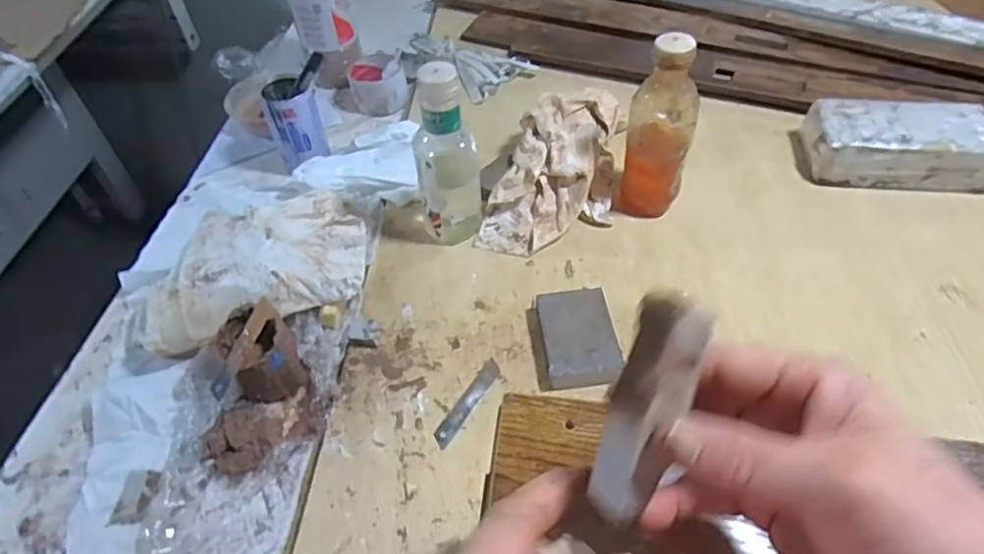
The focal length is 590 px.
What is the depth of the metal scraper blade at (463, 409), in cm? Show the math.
Edge pixels: (497, 364), (437, 444)
Real span ≈ 9.4 cm
Apparent span = √((497 − 437)² + (444 − 364)²) = 100 px
Distance = focal length × real span / apparent span = 590 × 9.4 / 100 = 55.5 cm
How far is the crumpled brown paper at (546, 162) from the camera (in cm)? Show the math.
Edge pixels: (545, 93), (544, 247)
Real span ≈ 18.3 cm
Apparent span = √((545 − 544)² + (247 − 93)²) = 154 px
Distance = focal length × real span / apparent span = 590 × 18.3 / 154 = 70.1 cm
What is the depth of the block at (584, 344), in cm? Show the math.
Edge pixels: (571, 290), (588, 386)
Real span ≈ 9.7 cm
Apparent span = √((588 − 571)² + (386 − 290)²) = 97 px
Distance = focal length × real span / apparent span = 590 × 9.7 / 97 = 59.0 cm
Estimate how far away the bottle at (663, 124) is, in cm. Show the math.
Edge pixels: (675, 31), (648, 218)
Real span ≈ 20.6 cm
Apparent span = √((675 − 648)² + (218 − 31)²) = 189 px
Distance = focal length × real span / apparent span = 590 × 20.6 / 189 = 64.3 cm
